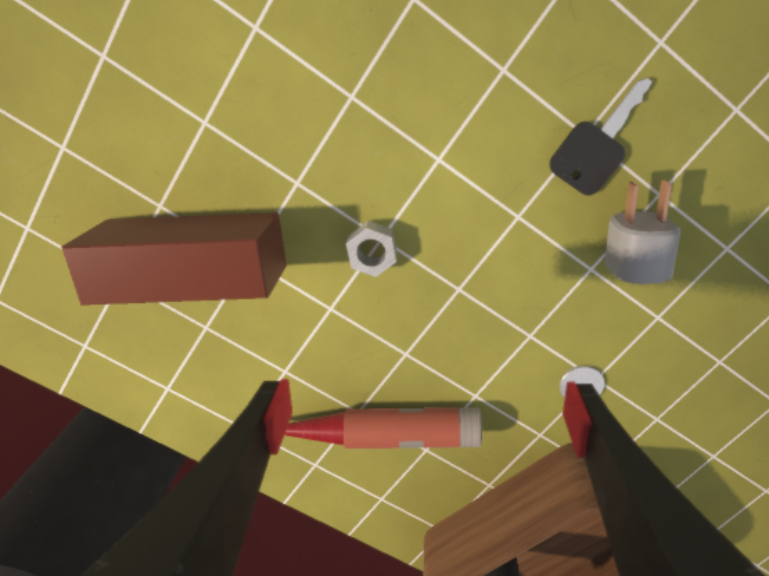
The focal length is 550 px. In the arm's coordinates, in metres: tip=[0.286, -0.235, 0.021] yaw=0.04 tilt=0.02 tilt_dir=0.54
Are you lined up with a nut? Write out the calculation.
Nut: pixel (366, 261)
Going straight down, the gripper lands at: (425, 273)
Gap right in the image ≈ -0.026 m
Gap up in the image ≈ 0.008 m
Image right, in the arm's axes = (cos(yaw), sin(yaw)) = (cos(0.04), sin(0.04)) = (0.999, 0.040)
Image up, in the arm's axes = (-sin(yaw), cos(yaw)) = (-0.040, 0.999)
Move = gap right · image right + gap up · image up = -0.026 · (0.999, 0.040) + 0.008 · (-0.040, 0.999) = (-0.026, 0.007) m
Target = tip + move = (0.286, -0.235) + (-0.026, 0.007) = (0.260, -0.228) m
Length of the move = √((-0.026)² + 0.007²) = 0.027 m
Lined up (within 0.02 m)? 0.027 ≥ 0.02, so no
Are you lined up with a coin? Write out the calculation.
Coin: pixel (582, 377)
Going straight down, the gripper lands at: (425, 273)
Gap right in the image ≈ 0.076 m
Gap up in the image ≈ -0.054 m
Image right, in the arm's axes = (cos(yaw), sin(yaw)) = (cos(0.04), sin(0.04)) = (0.999, 0.040)
Image up, in the arm's axes = (-sin(yaw), cos(yaw)) = (-0.040, 0.999)
Move = gap right · image right + gap up · image up = 0.076 · (0.999, 0.040) + (-0.054) · (-0.040, 0.999) = (0.078, -0.051) m
Target = tip + move = (0.286, -0.235) + (0.078, -0.051) = (0.364, -0.286) m
Length of the move = √(0.078² + (-0.051)²) = 0.093 m
Lined up (within 0.02 m)? 0.093 ≥ 0.02, so no
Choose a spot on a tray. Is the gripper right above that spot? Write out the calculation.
Tray: pixel (517, 526)
Going straight down, the gripper lands at: (425, 273)
Gap right in the image ≈ 0.045 m
Gap up in the image ≈ -0.120 m
Image right, in the arm's axes = (cos(yaw), sin(yaw)) = (cos(0.04), sin(0.04)) = (0.999, 0.040)
Image up, in the arm's axes = (-sin(yaw), cos(yaw)) = (-0.040, 0.999)
Move = gap right · image right + gap up · image up = 0.045 · (0.999, 0.040) + (-0.120) · (-0.040, 0.999) = (0.050, -0.118) m
Target = tip + move = (0.286, -0.235) + (0.050, -0.118) = (0.336, -0.353) m
Length of the move = √(0.050² + (-0.118)²) = 0.128 m
Lined up (within 0.02 m)? 0.128 ≥ 0.02, so no
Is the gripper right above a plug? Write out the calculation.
Plug: pixel (643, 241)
Going straight down, the gripper lands at: (425, 273)
Gap right in the image ≈ 0.083 m
Gap up in the image ≈ 0.026 m
Image right, in the arm's axes = (cos(yaw), sin(yaw)) = (cos(0.04), sin(0.04)) = (0.999, 0.040)
Image up, in the arm's axes = (-sin(yaw), cos(yaw)) = (-0.040, 0.999)
Move = gap right · image right + gap up · image up = 0.083 · (0.999, 0.040) + 0.026 · (-0.040, 0.999) = (0.082, 0.029) m
Target = tip + move = (0.286, -0.235) + (0.082, 0.029) = (0.368, -0.206) m
Length of the move = √(0.082² + 0.029²) = 0.087 m
Lined up (within 0.02 m)? 0.087 ≥ 0.02, so no
